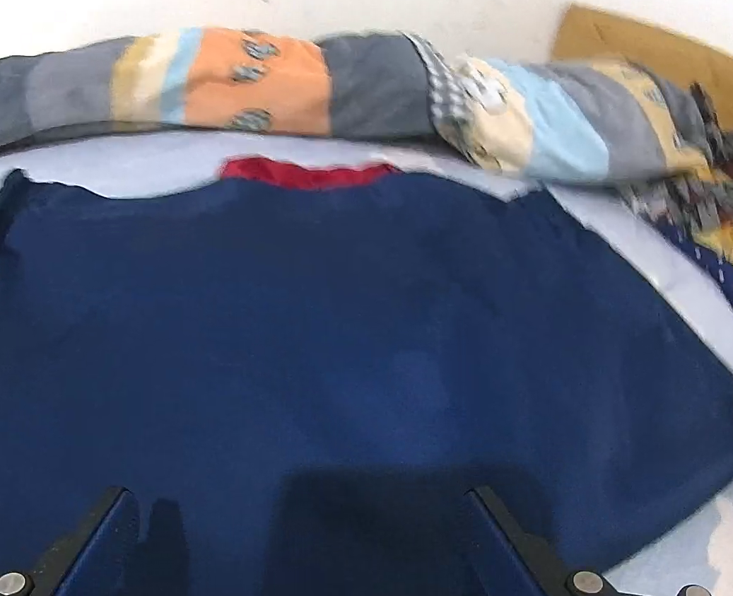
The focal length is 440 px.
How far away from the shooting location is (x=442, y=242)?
27.6 cm

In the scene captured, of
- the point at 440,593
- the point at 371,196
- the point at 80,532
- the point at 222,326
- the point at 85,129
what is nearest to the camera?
the point at 80,532

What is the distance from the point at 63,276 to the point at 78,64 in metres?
0.380

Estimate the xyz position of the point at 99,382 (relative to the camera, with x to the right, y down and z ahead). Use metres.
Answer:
(-0.108, 0.031, 0.150)

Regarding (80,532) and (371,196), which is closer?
(80,532)

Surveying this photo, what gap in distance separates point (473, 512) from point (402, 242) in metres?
0.188

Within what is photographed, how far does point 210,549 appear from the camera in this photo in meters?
0.112

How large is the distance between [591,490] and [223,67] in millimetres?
526

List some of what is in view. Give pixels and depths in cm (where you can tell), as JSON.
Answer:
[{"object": "brown board", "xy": [728, 61]}, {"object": "navy sweater", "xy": [274, 358], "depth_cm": 17.6}]

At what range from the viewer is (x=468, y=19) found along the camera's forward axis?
97.9 centimetres

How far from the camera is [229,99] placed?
0.456 metres

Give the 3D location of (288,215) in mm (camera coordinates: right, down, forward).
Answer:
(-48, -53, 272)

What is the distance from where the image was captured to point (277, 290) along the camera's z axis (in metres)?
0.204

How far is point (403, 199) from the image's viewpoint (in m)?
0.319

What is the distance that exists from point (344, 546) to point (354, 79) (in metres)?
0.492

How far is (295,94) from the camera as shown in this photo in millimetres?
468

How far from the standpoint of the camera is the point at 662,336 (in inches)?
10.50

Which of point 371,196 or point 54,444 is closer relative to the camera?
point 54,444
